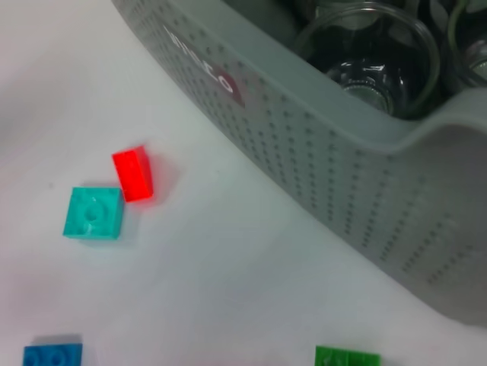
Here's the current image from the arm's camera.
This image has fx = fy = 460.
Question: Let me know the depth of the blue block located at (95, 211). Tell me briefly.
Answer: About 28.1 cm.

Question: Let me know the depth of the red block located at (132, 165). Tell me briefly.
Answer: About 27.8 cm.

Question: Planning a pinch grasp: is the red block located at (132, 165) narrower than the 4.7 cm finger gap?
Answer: Yes

